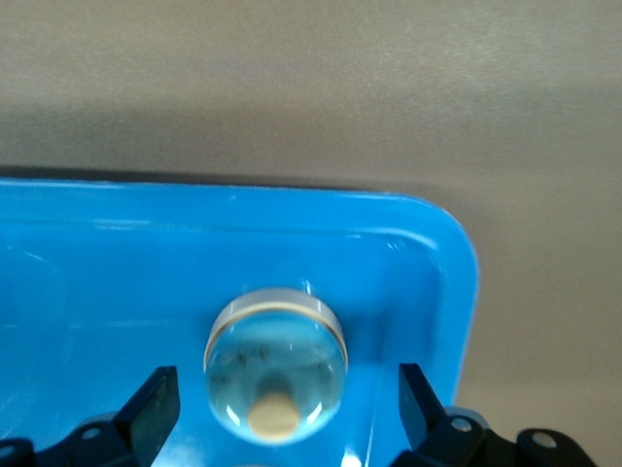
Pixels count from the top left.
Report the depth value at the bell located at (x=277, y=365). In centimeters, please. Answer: About 14.2 cm.
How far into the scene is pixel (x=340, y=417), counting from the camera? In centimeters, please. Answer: About 19.1 cm.
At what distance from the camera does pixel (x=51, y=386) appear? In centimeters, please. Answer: About 18.0 cm.
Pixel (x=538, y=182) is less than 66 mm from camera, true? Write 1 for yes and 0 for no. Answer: 0
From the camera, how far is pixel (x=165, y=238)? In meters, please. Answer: About 0.160 m.
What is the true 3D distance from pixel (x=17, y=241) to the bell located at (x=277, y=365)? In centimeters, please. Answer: About 12.2 cm.
